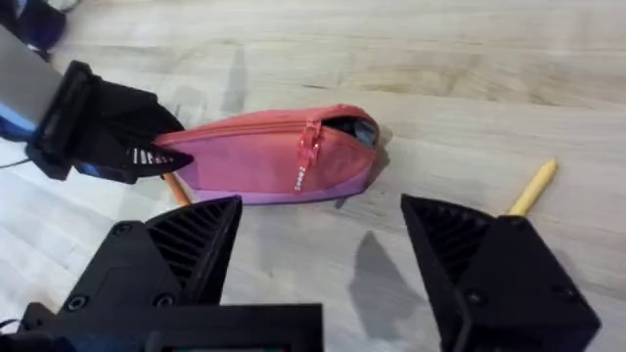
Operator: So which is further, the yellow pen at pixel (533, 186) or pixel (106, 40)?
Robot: Pixel (106, 40)
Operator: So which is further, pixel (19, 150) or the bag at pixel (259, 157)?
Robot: Pixel (19, 150)
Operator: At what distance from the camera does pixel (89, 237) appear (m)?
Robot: Approximately 0.520 metres
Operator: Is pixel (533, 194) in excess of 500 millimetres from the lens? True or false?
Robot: False
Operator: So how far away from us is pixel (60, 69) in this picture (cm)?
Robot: Approximately 70.9 centimetres
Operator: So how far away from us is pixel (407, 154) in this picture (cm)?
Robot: Approximately 33.6 centimetres
